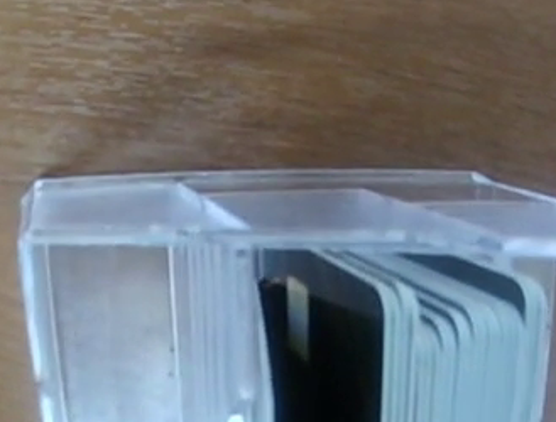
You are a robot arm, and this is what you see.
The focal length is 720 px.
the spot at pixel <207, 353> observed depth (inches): 5.7
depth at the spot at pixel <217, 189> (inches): 5.5
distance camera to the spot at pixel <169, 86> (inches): 5.4
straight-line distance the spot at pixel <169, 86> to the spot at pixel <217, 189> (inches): 0.9
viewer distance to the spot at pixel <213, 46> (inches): 5.4
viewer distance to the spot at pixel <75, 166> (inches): 5.6
